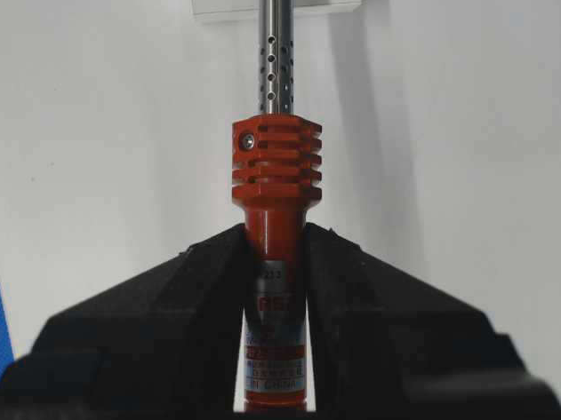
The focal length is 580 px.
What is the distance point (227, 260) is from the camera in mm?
114

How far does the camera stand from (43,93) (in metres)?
0.20

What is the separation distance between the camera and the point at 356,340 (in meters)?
0.08

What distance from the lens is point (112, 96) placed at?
0.660ft

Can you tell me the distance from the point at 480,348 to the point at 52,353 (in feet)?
0.18

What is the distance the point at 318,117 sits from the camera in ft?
0.68

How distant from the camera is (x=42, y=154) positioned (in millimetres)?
202

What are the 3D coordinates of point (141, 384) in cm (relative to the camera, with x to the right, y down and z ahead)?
(-1.6, 2.1, 6.8)

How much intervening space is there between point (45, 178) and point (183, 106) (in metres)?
0.06

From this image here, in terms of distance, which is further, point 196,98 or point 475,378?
point 196,98

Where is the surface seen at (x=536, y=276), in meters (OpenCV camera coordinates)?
(0.099, 0.026, 0.223)

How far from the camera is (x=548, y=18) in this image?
20.9 cm

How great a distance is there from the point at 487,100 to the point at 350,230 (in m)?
0.07

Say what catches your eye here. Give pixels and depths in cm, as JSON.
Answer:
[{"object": "ribbed collar", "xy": [276, 162], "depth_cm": 14.6}]

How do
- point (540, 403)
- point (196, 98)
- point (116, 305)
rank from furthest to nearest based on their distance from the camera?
point (196, 98) → point (116, 305) → point (540, 403)

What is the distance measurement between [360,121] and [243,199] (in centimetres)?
7.8

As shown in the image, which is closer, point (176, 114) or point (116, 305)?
point (116, 305)

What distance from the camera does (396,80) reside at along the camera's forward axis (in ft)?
0.68
